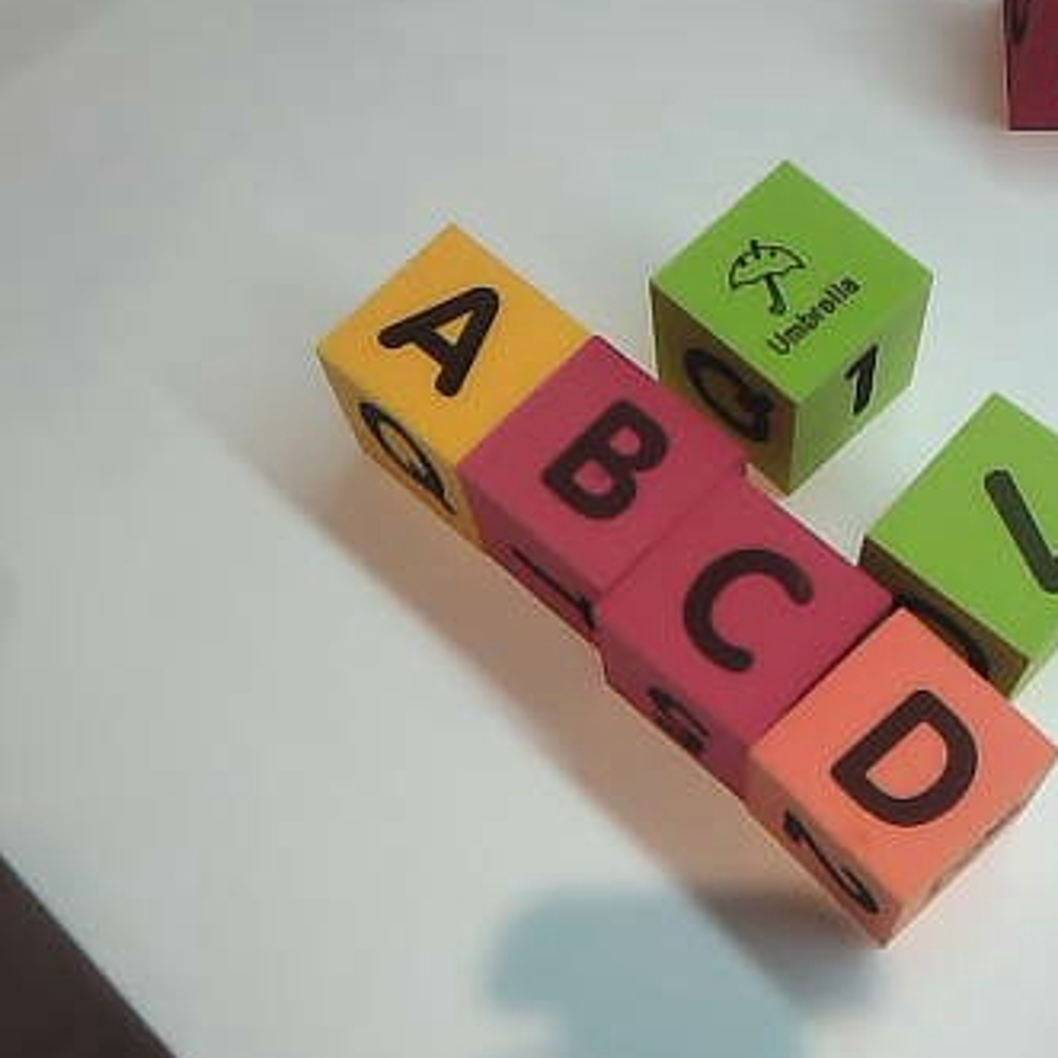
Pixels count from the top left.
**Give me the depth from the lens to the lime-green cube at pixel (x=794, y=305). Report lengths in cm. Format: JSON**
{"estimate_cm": 36.5}

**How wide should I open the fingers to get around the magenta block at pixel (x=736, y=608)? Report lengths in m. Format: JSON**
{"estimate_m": 0.050}

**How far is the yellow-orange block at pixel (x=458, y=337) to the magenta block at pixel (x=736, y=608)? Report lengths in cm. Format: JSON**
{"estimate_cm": 10.1}

